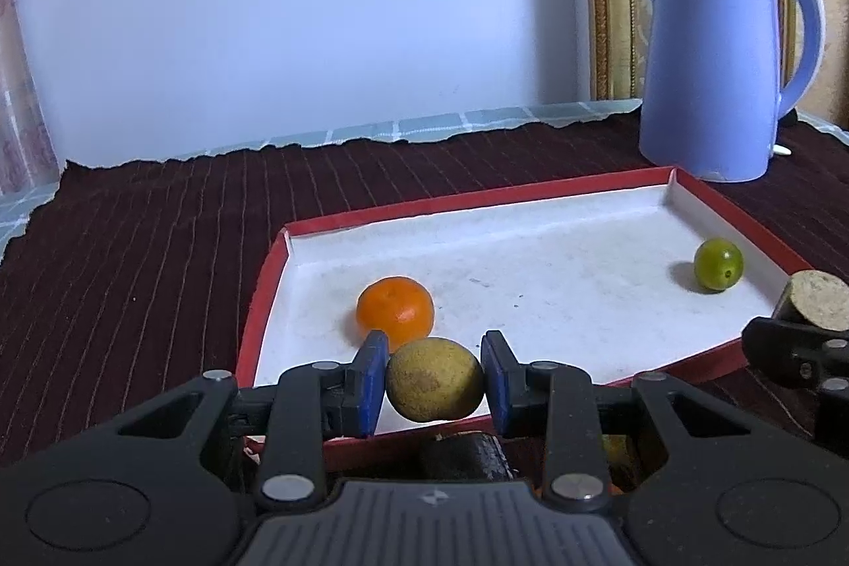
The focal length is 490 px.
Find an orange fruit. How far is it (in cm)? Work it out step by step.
Position in the image: (397, 307)
Edges: (360, 327), (430, 295)
Size in pixels = sqrt((430 - 360)^2 + (327 - 295)^2) = 77 px
Real size ≈ 4.1 cm
Distance = focal length * real size / size in pixels = 490 * 4.1 / 77 = 26.1 cm
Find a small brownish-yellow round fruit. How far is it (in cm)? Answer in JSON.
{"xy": [433, 378], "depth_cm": 12.8}
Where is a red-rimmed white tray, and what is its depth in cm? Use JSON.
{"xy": [579, 268], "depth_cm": 31.6}
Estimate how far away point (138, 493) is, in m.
0.052
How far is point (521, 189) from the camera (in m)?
0.358
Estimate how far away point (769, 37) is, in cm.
37.4
